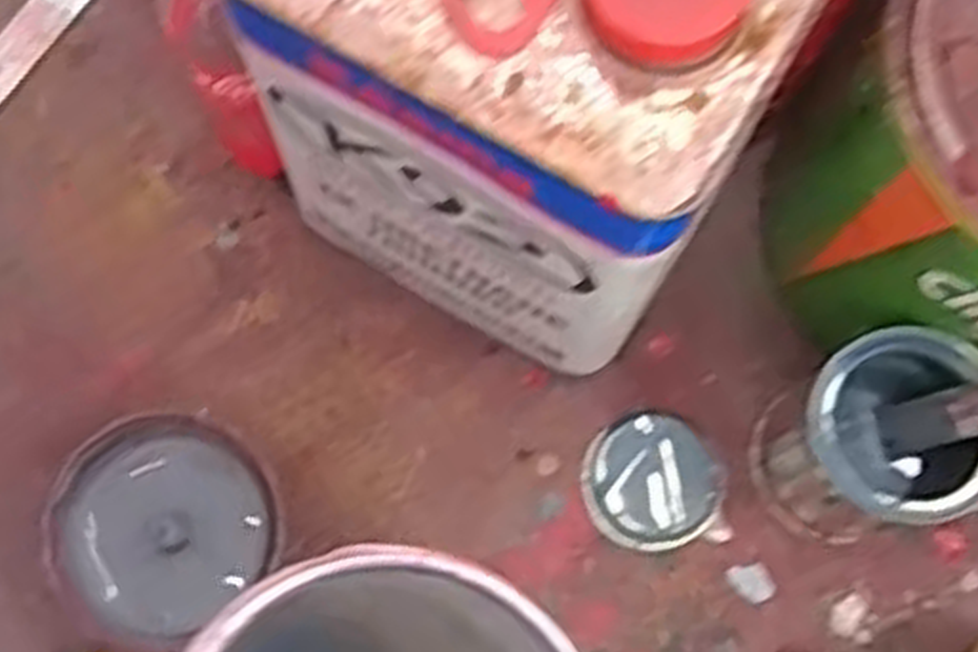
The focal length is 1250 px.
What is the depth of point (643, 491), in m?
0.570
